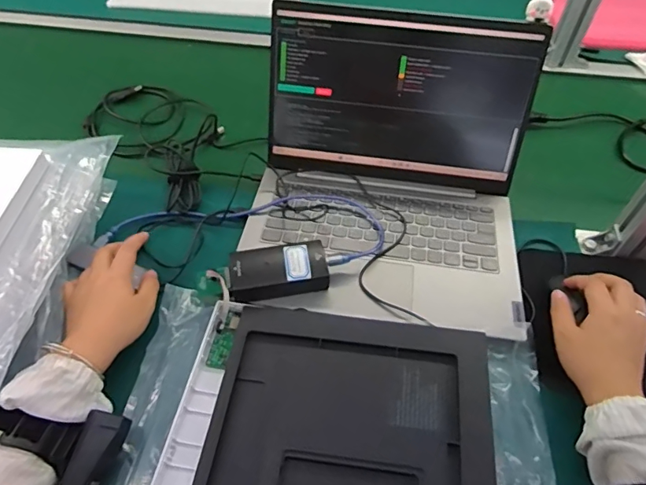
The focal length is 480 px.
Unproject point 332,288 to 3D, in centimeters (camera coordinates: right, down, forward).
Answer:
(1.0, 5.1, 52.7)

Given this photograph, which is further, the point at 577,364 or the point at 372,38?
the point at 372,38

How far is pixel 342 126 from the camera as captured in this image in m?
0.619

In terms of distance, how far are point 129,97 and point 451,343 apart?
2.071ft

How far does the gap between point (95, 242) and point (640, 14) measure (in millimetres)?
1118

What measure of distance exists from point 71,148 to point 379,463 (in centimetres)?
49.9

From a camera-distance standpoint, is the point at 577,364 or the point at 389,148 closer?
the point at 577,364

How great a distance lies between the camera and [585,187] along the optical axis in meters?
0.704

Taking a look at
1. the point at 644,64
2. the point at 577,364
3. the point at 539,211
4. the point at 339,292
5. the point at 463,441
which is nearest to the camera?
the point at 463,441

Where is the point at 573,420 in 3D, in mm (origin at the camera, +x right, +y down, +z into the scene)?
(231, 165, 436)

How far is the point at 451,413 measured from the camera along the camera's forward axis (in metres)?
0.423

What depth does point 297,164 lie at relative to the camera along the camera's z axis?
0.646 metres

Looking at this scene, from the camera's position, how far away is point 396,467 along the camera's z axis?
399mm

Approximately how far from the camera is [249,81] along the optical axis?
873 millimetres

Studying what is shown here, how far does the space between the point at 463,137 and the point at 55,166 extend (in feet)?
1.625

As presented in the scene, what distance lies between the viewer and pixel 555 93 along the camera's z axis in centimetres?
90.9

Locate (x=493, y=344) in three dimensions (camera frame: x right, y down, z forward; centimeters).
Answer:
(17.1, 10.3, 47.5)

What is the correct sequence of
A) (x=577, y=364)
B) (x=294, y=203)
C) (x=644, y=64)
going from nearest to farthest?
(x=577, y=364)
(x=294, y=203)
(x=644, y=64)

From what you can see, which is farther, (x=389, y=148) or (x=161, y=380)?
(x=389, y=148)

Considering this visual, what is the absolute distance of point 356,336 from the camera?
18.68 inches

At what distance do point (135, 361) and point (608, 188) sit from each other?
0.678 m

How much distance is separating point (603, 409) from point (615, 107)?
655mm

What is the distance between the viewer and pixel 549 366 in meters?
0.474
